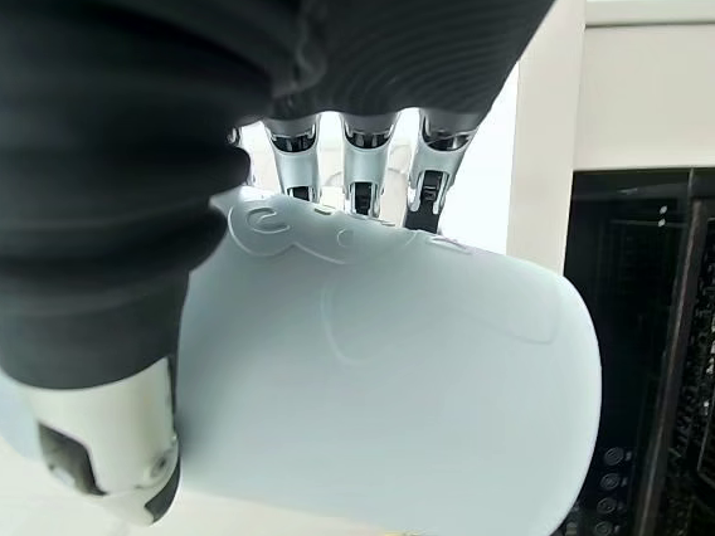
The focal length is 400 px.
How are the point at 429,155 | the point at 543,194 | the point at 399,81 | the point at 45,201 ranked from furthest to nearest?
the point at 543,194
the point at 429,155
the point at 399,81
the point at 45,201

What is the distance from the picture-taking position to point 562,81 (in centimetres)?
27.0

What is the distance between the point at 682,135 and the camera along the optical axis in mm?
302

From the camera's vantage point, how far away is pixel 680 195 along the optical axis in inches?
12.37

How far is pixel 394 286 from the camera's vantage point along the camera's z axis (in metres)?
0.100

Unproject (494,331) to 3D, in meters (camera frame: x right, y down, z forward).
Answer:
(0.033, 0.016, 0.100)

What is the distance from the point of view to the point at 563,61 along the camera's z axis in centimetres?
26.7

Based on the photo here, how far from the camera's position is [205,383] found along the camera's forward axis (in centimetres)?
8.7

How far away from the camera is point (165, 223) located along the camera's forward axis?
0.172 ft

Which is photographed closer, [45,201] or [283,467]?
[45,201]

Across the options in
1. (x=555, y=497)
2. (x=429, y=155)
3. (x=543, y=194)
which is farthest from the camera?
(x=543, y=194)

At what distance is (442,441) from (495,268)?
0.150 ft

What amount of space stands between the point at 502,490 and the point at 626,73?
29.4 centimetres

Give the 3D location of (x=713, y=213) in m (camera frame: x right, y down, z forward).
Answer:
(0.265, -0.041, 0.319)

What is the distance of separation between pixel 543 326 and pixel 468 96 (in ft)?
0.190

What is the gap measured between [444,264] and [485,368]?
0.027 m

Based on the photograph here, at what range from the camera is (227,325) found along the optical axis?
0.089 m

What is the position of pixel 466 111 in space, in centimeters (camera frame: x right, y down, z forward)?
(2.4, -3.5, 9.4)

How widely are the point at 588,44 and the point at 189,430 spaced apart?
12.46 inches

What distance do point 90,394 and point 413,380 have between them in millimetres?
66

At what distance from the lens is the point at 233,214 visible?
0.099 meters

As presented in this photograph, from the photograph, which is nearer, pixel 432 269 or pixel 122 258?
pixel 122 258
